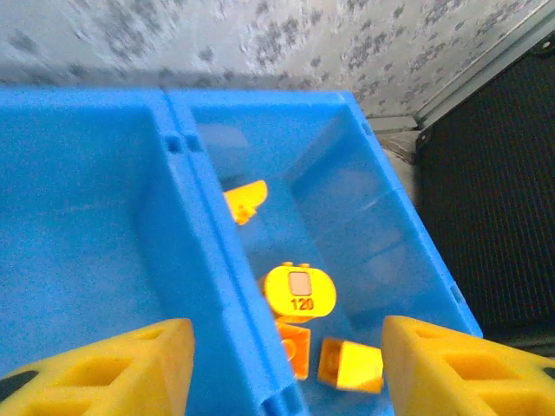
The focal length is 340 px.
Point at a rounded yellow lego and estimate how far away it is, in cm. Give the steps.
Location: (299, 292)
Edge pixels: (286, 262), (312, 318)
Apparent size = sqrt((312 - 286)^2 + (318 - 262)^2) = 62 px
True size ≈ 4.7 cm
Depth = focal length * true size / apparent size = 340 * 4.7 / 62 = 25.8 cm
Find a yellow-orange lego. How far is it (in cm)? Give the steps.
Location: (351, 366)
Edge pixels: (349, 390), (355, 343)
Apparent size = sqrt((355 - 349)^2 + (390 - 343)^2) = 47 px
True size ≈ 3.3 cm
Depth = focal length * true size / apparent size = 340 * 3.3 / 47 = 23.9 cm
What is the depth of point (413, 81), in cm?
45.8
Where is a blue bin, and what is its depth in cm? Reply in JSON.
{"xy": [122, 240], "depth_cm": 24.8}
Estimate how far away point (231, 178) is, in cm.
29.5
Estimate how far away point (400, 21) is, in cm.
32.7
